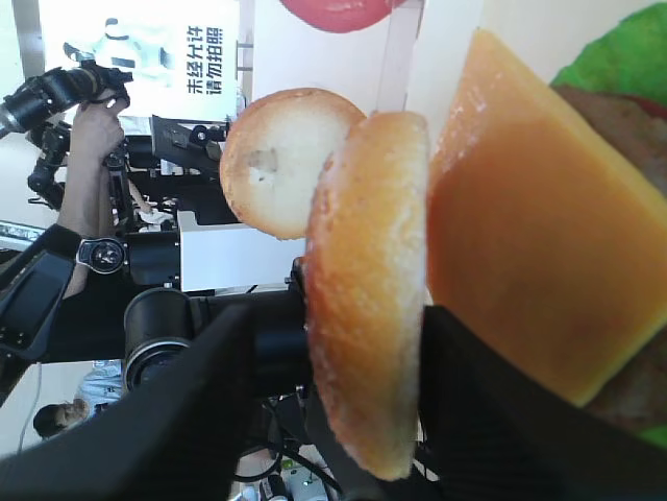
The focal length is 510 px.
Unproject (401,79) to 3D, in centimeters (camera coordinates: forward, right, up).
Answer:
(24.7, 3.2, 7.5)

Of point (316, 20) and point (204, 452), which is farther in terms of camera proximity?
point (316, 20)

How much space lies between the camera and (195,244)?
3.094 feet

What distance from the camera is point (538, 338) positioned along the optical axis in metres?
0.13

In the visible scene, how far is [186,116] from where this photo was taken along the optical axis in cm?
273.8

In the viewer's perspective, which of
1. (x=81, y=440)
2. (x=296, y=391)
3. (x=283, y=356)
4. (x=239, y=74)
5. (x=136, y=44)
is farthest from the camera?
(x=239, y=74)

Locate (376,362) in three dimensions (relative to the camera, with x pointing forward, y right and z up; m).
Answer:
(0.104, 0.008, -0.026)

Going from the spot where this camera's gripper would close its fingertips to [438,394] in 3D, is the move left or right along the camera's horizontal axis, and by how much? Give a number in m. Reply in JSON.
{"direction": "right", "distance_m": 0.020}

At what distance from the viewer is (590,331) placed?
0.376 feet

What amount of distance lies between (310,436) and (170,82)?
2484 millimetres

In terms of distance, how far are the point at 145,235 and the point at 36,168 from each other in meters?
0.71

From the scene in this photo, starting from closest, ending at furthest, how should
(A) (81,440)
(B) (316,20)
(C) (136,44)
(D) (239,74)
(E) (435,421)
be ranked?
(A) (81,440)
(E) (435,421)
(B) (316,20)
(C) (136,44)
(D) (239,74)

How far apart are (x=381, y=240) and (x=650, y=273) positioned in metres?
0.05

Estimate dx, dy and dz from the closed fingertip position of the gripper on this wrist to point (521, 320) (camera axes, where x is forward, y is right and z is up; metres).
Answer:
(0.013, 0.049, 0.002)

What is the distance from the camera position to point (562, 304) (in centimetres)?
12.1

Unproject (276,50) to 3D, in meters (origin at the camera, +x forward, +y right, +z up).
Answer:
(0.567, -0.067, 0.204)

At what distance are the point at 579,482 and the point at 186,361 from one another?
0.06m

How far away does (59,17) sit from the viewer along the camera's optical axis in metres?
2.36

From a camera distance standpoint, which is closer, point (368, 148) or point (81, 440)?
point (81, 440)

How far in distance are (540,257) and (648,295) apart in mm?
28

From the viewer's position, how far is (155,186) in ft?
5.25

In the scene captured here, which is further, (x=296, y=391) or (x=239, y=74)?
(x=239, y=74)

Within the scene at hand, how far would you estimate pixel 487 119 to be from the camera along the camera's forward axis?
0.14 meters

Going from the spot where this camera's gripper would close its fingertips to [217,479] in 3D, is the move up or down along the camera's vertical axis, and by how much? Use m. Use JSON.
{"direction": "down", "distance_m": 0.017}

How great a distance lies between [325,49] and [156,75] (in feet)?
7.97

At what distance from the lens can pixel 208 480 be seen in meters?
0.08

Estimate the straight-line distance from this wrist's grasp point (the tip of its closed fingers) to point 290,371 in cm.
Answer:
35.0
